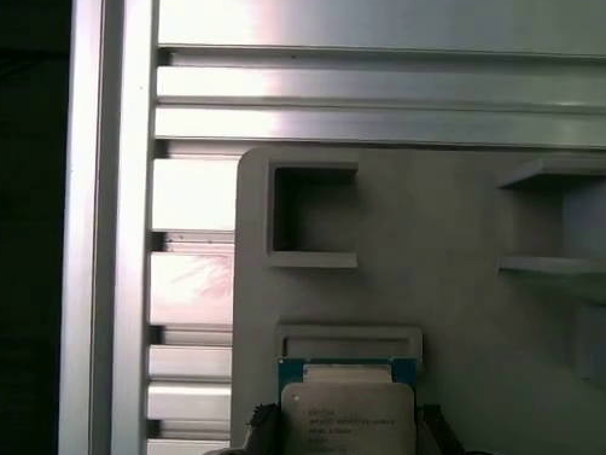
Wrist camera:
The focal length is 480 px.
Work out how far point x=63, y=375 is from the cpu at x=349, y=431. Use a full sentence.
The estimated distance from the cpu at x=349, y=431 to point x=63, y=375 is 0.129 m.

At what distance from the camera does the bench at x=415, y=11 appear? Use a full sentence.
Along the camera's viewing axis, the bench at x=415, y=11 is 0.205 m out.

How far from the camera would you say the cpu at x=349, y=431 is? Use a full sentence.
The distance from the camera to the cpu at x=349, y=431 is 0.150 m.

